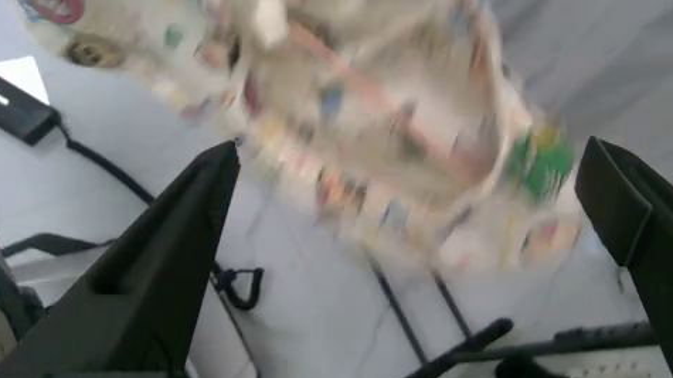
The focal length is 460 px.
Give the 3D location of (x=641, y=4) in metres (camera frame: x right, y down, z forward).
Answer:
(0.745, -0.450, 1.032)

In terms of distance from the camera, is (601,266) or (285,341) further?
(601,266)

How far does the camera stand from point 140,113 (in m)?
1.222

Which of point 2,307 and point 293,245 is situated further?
point 293,245

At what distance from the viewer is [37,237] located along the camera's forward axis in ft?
3.513

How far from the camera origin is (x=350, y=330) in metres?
1.132

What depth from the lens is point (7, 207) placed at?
42.81 inches

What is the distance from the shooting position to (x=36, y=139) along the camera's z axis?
3.749 feet

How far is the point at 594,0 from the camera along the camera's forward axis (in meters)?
1.140

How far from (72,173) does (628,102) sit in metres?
1.431

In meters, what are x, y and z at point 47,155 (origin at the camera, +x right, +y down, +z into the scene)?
(-0.685, -0.083, 1.145)

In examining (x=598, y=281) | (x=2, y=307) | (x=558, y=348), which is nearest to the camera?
(x=2, y=307)

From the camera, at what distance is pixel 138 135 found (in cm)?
120.1

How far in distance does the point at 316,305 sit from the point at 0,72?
3.165 ft

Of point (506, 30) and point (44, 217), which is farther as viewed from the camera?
point (506, 30)

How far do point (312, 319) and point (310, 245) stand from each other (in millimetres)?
179

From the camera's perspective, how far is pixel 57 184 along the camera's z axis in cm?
112.7

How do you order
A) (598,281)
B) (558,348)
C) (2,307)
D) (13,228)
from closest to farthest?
1. (2,307)
2. (558,348)
3. (13,228)
4. (598,281)

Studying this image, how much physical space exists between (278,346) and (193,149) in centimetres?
53.3

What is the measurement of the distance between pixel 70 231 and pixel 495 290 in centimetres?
105.8

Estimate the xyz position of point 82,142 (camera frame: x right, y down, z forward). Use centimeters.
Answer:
(-61.8, -11.6, 116.9)

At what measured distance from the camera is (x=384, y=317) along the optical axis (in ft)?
3.794

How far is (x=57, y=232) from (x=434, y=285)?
905mm
